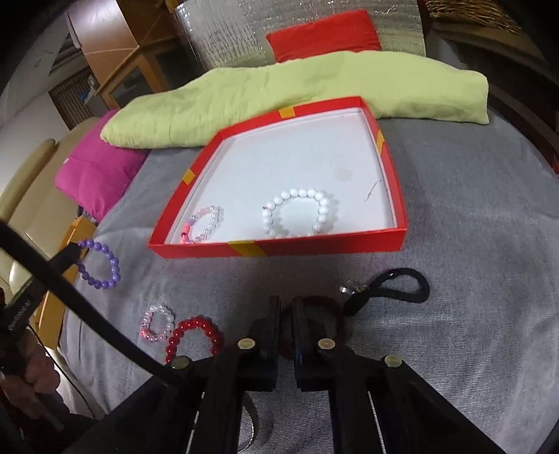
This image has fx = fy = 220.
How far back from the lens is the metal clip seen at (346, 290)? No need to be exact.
approx. 15 cm
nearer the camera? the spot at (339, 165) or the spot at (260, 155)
the spot at (339, 165)
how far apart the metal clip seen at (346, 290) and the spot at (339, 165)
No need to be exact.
approx. 14 cm
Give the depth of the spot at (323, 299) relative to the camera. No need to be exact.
approx. 15 cm
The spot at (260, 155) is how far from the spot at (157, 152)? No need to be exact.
approx. 36 cm
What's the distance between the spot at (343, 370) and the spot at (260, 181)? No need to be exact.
approx. 23 cm
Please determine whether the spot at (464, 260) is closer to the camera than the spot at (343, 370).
no
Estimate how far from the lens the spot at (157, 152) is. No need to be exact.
approx. 45 cm
